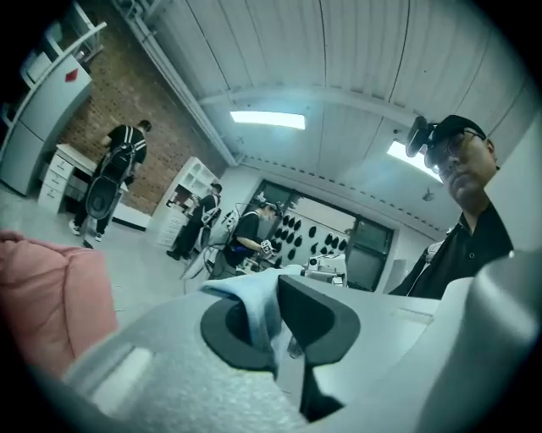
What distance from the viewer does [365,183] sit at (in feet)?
7.010

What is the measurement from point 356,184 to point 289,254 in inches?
81.30

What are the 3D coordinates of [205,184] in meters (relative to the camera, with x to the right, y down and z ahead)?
(-1.632, -0.675, 2.871)

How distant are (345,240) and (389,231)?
114.0 centimetres

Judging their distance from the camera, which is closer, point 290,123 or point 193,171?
point 290,123

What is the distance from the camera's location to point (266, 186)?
11.452ft

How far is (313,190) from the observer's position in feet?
9.608

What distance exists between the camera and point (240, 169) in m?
3.520

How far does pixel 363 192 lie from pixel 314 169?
116.7 cm

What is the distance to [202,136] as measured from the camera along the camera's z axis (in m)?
2.503

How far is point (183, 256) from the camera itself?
2.140m

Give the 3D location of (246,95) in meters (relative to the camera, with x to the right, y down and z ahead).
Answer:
(-0.377, -1.701, 1.468)

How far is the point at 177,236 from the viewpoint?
221.2cm

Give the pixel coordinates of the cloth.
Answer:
[257, 307]

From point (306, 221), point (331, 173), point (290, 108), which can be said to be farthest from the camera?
point (306, 221)

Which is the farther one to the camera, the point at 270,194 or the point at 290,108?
the point at 270,194

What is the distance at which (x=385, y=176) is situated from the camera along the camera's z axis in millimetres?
1710

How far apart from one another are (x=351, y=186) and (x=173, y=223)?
3.611 m
